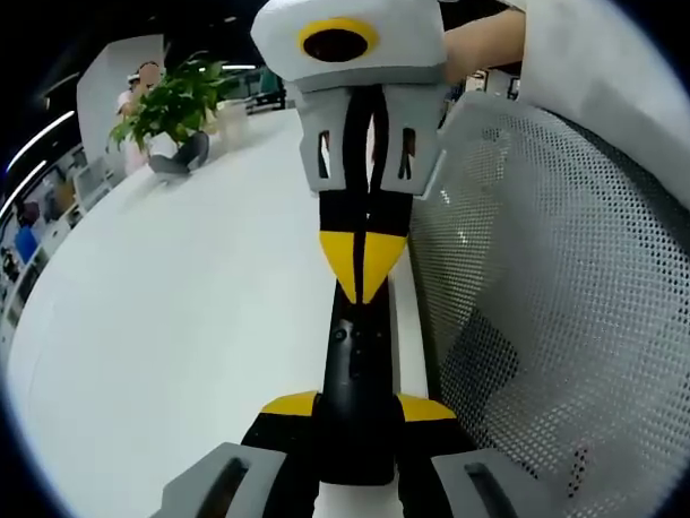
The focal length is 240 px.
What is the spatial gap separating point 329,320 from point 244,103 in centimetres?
61.7

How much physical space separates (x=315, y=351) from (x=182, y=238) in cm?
23.9

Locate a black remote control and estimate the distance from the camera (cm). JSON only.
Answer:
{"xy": [355, 397], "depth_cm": 10.9}

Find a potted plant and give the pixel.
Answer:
(173, 102)

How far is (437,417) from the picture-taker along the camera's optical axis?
7.5 centimetres

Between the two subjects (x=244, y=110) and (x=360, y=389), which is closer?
(x=360, y=389)

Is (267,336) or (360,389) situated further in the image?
(267,336)

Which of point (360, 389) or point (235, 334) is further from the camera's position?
point (235, 334)

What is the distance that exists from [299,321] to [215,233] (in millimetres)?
172

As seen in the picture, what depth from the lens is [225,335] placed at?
0.160 m

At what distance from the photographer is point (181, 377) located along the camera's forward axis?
132 millimetres

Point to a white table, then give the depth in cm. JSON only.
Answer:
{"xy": [178, 324], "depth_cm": 16.7}

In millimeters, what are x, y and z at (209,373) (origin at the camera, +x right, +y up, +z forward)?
(-98, -79, 136)

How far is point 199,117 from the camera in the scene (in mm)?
437

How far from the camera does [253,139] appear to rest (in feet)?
2.039

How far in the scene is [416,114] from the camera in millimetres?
106

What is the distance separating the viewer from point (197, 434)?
0.102 metres

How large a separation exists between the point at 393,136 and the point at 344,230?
0.200 feet

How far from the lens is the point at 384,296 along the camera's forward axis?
0.171 metres

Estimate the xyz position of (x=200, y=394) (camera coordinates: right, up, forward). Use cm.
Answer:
(-10.2, -9.0, 12.4)
